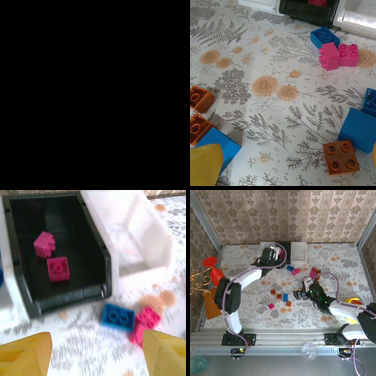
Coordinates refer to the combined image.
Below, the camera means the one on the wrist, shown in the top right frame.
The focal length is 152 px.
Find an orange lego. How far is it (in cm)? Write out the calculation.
Location: (341, 157)
Edge pixels: (325, 160), (355, 154)
Span in the image = sqrt((355 - 325)**2 + (160 - 154)**2) = 31 px
Real span ~ 3.2 cm
Depth = focal length * real span / span in the image = 152 * 3.2 / 31 = 15.7 cm
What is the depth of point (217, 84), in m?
0.259
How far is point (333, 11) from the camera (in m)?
0.268
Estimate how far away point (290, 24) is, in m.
0.336
